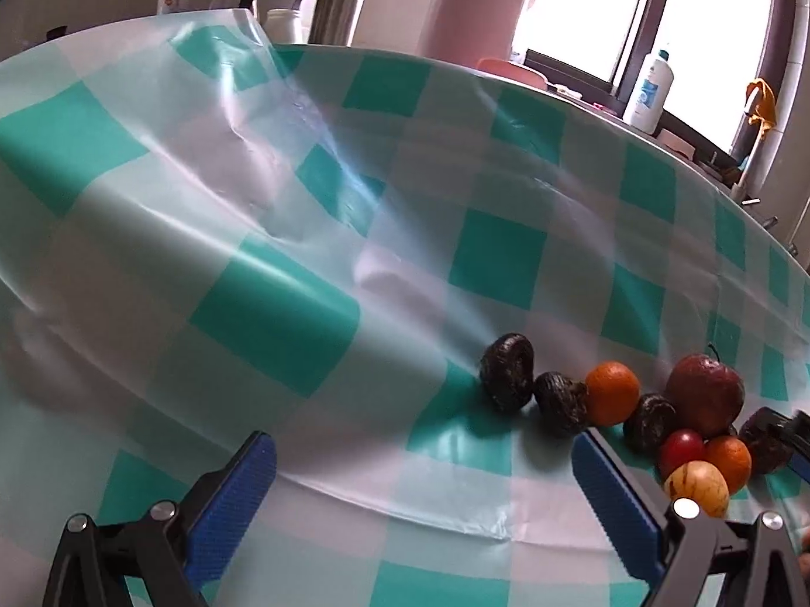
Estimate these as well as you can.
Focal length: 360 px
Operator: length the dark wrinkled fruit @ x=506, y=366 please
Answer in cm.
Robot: 4.3
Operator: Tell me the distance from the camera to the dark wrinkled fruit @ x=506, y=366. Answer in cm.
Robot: 18.7
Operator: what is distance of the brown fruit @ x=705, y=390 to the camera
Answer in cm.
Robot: 18.4
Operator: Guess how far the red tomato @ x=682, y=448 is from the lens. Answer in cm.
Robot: 17.8
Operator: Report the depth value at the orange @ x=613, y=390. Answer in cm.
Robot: 19.0
